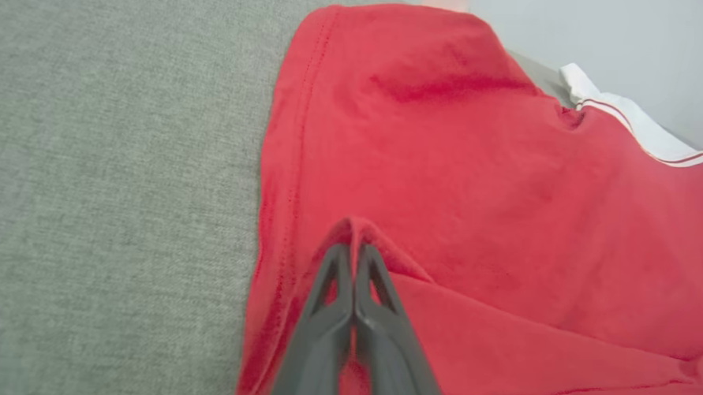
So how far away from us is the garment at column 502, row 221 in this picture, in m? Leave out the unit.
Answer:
0.193
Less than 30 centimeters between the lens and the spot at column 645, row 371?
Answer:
Yep.
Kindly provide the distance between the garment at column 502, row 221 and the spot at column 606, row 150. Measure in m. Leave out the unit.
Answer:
0.129
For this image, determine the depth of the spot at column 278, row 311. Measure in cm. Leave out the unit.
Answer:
12.1
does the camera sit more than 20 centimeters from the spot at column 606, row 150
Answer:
Yep.
